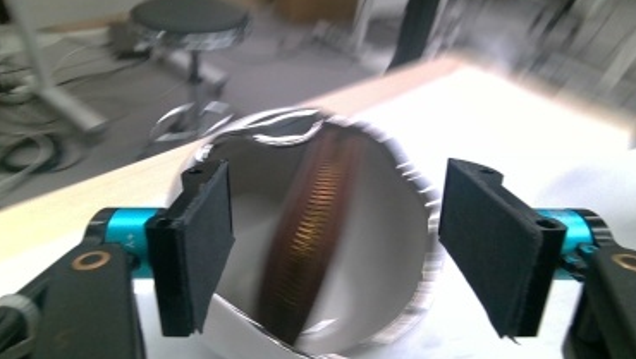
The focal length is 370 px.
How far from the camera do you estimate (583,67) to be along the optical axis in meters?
2.669

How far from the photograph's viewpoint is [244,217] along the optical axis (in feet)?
0.672

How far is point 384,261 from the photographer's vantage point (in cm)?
21.2

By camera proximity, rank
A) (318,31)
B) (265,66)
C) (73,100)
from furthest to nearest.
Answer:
1. (318,31)
2. (265,66)
3. (73,100)

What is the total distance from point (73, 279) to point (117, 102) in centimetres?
169.3

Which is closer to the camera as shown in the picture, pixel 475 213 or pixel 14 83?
pixel 475 213

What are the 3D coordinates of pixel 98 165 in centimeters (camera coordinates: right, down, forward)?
(-74.0, -4.7, 122.7)

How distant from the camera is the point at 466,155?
41.2 cm

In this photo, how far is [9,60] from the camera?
1.545 meters

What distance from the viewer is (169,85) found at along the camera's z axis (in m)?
1.681

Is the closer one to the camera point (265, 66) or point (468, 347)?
point (468, 347)

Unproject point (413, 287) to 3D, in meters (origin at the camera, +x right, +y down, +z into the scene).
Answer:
(0.046, 0.052, 0.180)

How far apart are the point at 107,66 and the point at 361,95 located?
167.1 centimetres

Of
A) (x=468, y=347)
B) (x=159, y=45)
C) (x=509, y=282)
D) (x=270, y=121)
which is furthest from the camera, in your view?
(x=159, y=45)

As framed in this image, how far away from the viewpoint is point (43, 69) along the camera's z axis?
1.379 metres

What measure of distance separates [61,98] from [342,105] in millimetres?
1348

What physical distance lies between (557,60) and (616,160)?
9.115 feet

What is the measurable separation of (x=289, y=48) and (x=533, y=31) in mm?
2275

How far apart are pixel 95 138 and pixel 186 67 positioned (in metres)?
0.594

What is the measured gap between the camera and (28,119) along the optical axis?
4.457 ft

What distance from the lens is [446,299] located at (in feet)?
0.858

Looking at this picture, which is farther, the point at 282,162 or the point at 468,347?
the point at 468,347

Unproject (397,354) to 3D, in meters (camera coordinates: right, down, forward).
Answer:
(0.048, 0.106, 0.224)
